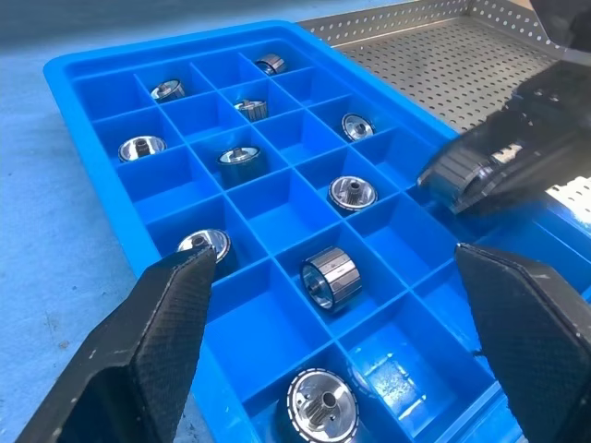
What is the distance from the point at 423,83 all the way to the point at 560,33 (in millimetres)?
273

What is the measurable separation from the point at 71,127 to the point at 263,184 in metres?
0.130

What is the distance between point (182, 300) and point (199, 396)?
7.3cm

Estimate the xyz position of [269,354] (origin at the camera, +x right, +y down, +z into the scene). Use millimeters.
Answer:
(-15, 72, 193)

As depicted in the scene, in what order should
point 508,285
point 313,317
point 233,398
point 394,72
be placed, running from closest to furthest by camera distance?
point 508,285 < point 233,398 < point 313,317 < point 394,72

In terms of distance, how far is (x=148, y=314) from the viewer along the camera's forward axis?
0.068 meters

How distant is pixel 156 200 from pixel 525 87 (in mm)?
244

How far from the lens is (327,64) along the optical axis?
33.0 centimetres

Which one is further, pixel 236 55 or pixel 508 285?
pixel 236 55

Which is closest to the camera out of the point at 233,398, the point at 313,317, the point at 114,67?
the point at 233,398

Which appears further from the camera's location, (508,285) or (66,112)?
(66,112)

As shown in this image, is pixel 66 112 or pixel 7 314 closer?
pixel 7 314

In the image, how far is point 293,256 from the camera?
21.2 cm

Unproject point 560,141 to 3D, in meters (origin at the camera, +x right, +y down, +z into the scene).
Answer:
(0.134, -0.040, 0.182)

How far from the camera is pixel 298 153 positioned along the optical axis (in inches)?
12.08

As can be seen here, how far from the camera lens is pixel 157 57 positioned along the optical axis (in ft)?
1.033

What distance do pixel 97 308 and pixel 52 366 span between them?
0.036 metres

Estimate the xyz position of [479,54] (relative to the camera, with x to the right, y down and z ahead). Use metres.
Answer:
(0.262, -0.238, 0.513)

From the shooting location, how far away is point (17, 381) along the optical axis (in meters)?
0.183

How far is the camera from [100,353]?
6.2 cm

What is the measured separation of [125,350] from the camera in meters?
0.061

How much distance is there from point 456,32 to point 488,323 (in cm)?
60.1

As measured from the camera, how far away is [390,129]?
288mm
